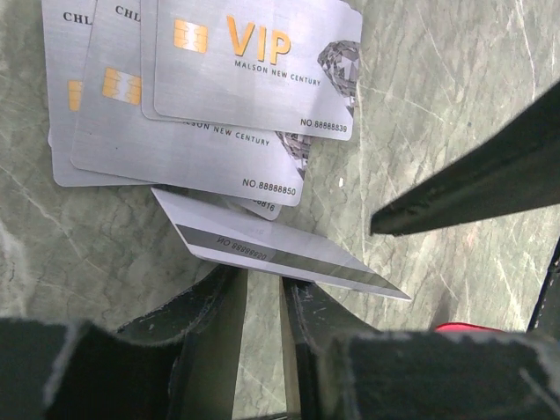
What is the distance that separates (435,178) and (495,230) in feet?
0.654

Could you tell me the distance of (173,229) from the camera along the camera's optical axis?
0.137m

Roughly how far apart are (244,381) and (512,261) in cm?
22.7

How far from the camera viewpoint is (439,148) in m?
0.216

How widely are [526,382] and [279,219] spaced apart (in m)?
0.133

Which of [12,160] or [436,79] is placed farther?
[436,79]

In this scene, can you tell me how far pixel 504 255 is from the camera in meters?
0.276

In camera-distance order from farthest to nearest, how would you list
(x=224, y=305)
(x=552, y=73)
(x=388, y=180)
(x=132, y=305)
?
1. (x=552, y=73)
2. (x=388, y=180)
3. (x=132, y=305)
4. (x=224, y=305)

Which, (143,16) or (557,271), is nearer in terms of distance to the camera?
(143,16)

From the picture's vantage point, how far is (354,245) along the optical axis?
189 mm

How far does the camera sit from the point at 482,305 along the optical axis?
0.267 meters

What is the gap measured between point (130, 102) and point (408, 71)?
0.140 metres

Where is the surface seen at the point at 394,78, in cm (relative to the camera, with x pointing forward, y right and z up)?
(18.8, 5.6, 6.5)

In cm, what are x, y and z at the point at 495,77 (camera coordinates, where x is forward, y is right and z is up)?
(23.7, 13.4, 8.2)

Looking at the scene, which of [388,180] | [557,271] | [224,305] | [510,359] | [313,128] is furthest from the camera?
[557,271]

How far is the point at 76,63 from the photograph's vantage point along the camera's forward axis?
0.109 meters

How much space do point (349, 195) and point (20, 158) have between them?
0.429 feet

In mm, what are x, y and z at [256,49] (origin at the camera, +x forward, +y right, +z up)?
(137, -8, 58)

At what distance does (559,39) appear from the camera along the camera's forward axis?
27.6 centimetres

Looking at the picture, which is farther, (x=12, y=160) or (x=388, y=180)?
(x=388, y=180)

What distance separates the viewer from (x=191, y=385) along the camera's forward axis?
63mm

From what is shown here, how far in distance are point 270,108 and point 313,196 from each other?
1.79 inches

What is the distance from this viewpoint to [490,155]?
0.087m
